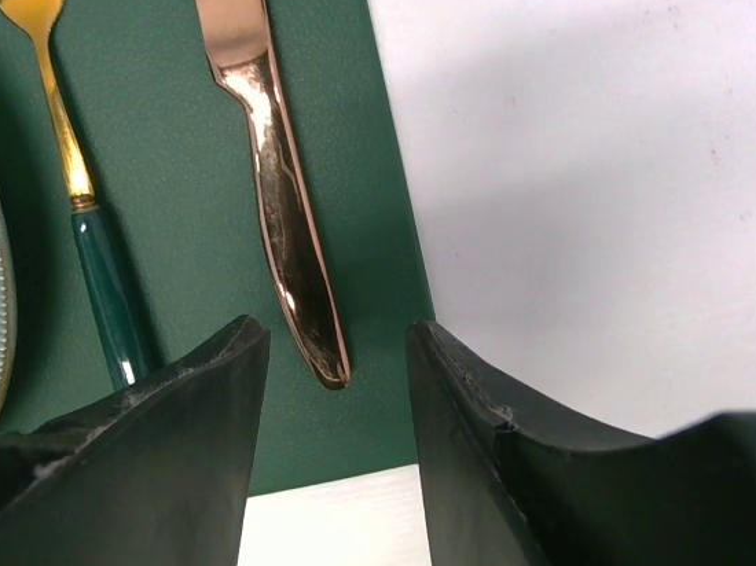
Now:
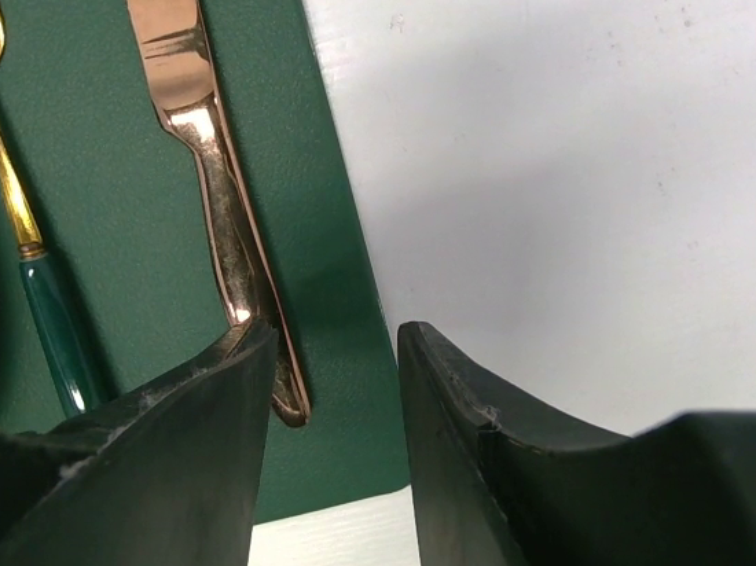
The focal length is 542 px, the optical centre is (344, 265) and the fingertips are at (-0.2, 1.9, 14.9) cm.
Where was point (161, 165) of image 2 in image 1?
[212, 122]
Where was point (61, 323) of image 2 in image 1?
[108, 278]
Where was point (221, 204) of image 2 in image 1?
[271, 159]
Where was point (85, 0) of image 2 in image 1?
out of view
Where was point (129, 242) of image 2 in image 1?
[177, 198]
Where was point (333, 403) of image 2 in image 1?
[373, 368]
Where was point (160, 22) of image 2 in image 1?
out of view
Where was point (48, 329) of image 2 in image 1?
[96, 281]
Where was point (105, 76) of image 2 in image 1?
[161, 31]
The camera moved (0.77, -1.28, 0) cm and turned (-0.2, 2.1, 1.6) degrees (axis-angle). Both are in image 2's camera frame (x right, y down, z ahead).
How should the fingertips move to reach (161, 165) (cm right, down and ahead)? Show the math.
Same point in image 1: (212, 122)
Lens distortion: small
Corrected for the turn = (212, 122) rotated by (0.2, -2.1, -1.6) degrees = (187, 123)
Shift in y = 123 − 165 = -42 px
Pixels from centre = 123 − 265 = -142 px
Depth = (focal length × move down − pixels from centre × move ahead) / shift = (542 × (-1.28) − (-142) × 0) / (-42) = (-693.76 − 0) / (-42) = -693.76 / (-42) = 16.5 cm
Right of the camera = (x − centre x) × depth / focal length = (161 − 344) × 16.5 / 542 = -5.6 cm
Down from the camera = (y − centre y) × depth / focal length = (165 − 265) × 16.5 / 542 = -3.0 cm
From the fingertips = (right, down, depth) − fingertips = (-5.6, -3.0, 16.5) − (-0.2, 1.9, 14.9) = (-5.4, -4.9, 1.6) cm
Would closing now pinch that exact spot? no
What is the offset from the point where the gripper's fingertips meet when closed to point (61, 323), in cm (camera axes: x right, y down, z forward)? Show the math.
Same point in image 1: (108, 278)
Lens distortion: small
Corrected for the turn = (108, 278) rotated by (0.2, -2.1, -1.6) degrees = (84, 283)
Shift in y = 283 − 323 = -40 px
Pixels from centre = 283 − 265 = 18 px
Depth = (focal length × move down − pixels from centre × move ahead) / shift = (542 × (-1.28) − 18 × 0) / (-40) = (-693.76 − 0) / (-40) = -693.76 / (-40) = 17.3 cm
Right of the camera = (x − centre x) × depth / focal length = (61 − 344) × 17.3 / 542 = -9.0 cm
Down from the camera = (y − centre y) × depth / focal length = (323 − 265) × 17.3 / 542 = 1.9 cm
From the fingertips = (right, down, depth) − fingertips = (-9.0, 1.9, 17.3) − (-0.2, 1.9, 14.9) = (-8.8, 0.0, 2.4) cm
Would closing now pinch that exact spot? no
